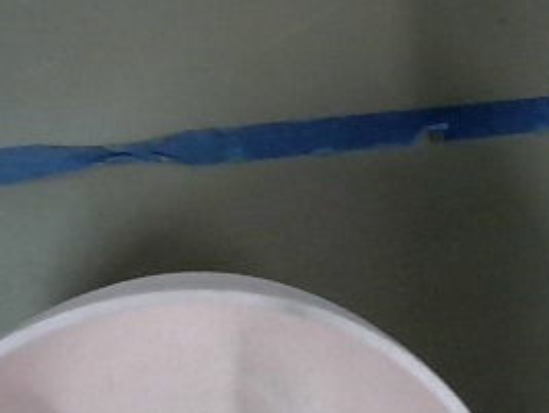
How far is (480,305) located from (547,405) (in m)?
0.04

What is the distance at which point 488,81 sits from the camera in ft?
0.83

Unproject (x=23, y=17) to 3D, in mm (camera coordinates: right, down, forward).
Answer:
(-63, -48, 243)

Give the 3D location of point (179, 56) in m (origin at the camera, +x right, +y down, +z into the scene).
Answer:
(-0.024, -0.039, 0.247)

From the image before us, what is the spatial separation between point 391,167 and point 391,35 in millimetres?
36

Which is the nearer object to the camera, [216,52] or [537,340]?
[216,52]

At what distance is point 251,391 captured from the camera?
271mm

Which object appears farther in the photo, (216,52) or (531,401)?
(531,401)

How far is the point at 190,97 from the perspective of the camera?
0.821ft

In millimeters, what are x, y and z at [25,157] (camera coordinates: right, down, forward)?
(-64, -13, 252)

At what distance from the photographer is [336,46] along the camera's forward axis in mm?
248

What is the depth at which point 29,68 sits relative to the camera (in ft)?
0.81

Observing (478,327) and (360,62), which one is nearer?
(360,62)

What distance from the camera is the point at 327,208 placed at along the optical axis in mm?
259

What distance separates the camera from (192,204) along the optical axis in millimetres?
258

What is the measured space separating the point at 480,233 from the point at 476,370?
4.2 cm

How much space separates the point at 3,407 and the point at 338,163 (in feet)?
0.36

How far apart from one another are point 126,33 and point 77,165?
0.121ft

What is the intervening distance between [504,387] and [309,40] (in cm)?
11.6

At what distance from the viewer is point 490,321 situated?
0.886 feet

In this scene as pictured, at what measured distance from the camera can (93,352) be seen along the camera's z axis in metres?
0.26
